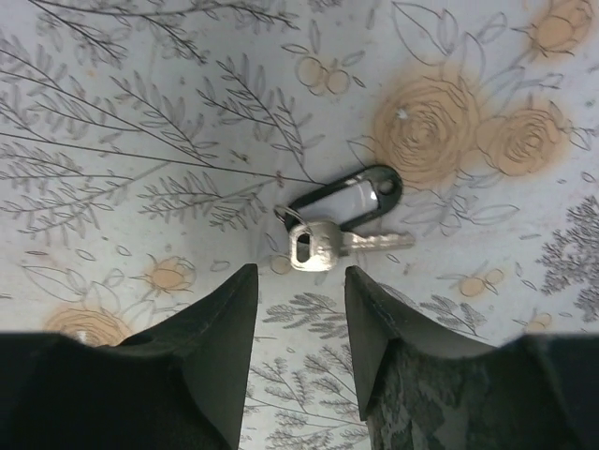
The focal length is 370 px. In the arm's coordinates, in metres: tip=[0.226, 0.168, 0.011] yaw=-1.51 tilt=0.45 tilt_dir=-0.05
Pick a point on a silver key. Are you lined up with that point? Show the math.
Silver key: pixel (318, 246)
Where the gripper would land: (300, 268)
Offset right in the image: about 0.008 m
Offset up in the image: about 0.011 m
Image right, in the arm's axes = (cos(yaw), sin(yaw)) = (cos(-1.51), sin(-1.51)) = (0.061, -0.998)
Image up, in the arm's axes = (-sin(yaw), cos(yaw)) = (0.998, 0.061)
Move = offset right * image right + offset up * image up = 0.008 * (0.061, -0.998) + 0.011 * (0.998, 0.061) = (0.011, -0.007) m
New position = tip + move = (0.226, 0.168) + (0.011, -0.007) = (0.237, 0.161) m
Distance to move = sqrt(0.011^2 + (-0.007)^2) = 0.013 m
Lined up (within 0.02 m)? 0.013 < 0.02, so yes
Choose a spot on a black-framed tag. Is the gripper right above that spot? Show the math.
Black-framed tag: pixel (351, 199)
Where the gripper would land: (300, 268)
Offset right in the image: about 0.020 m
Offset up in the image: about 0.030 m
Image right, in the arm's axes = (cos(yaw), sin(yaw)) = (cos(-1.51), sin(-1.51)) = (0.061, -0.998)
Image up, in the arm's axes = (-sin(yaw), cos(yaw)) = (0.998, 0.061)
Move = offset right * image right + offset up * image up = 0.020 * (0.061, -0.998) + 0.030 * (0.998, 0.061) = (0.031, -0.018) m
New position = tip + move = (0.226, 0.168) + (0.031, -0.018) = (0.257, 0.150) m
Distance to move = sqrt(0.031^2 + (-0.018)^2) = 0.036 m
Lined up (within 0.02 m)? 0.036 >= 0.02, so no
